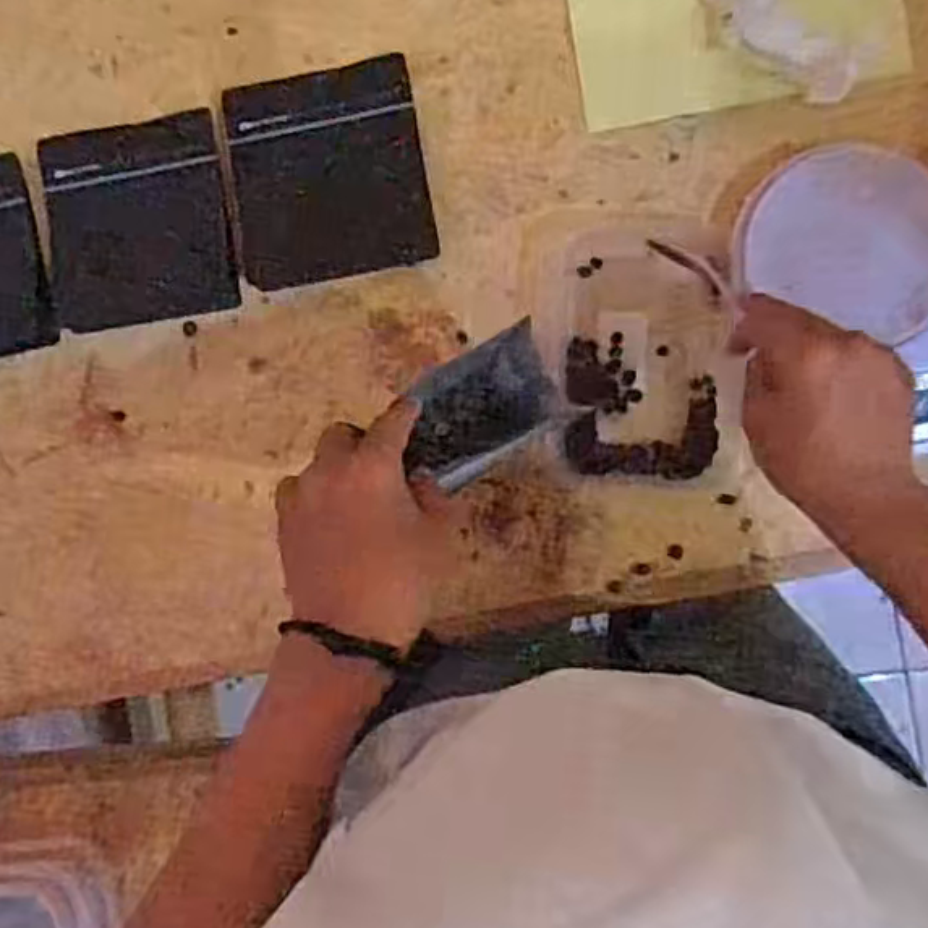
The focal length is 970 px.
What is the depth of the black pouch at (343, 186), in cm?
68.1
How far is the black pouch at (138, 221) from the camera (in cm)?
70.9
